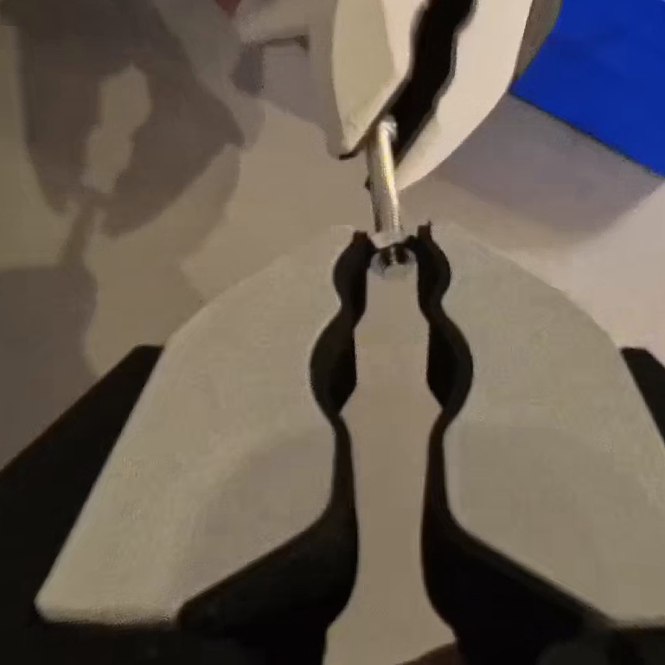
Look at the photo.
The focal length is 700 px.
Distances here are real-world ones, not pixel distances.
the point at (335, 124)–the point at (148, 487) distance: 97 millimetres
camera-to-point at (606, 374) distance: 88 millimetres
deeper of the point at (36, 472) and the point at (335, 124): The point at (335, 124)
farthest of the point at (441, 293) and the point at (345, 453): The point at (441, 293)
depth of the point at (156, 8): 299 millimetres
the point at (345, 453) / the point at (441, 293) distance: 35 millimetres
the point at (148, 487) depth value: 78 millimetres
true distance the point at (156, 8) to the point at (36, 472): 271 millimetres
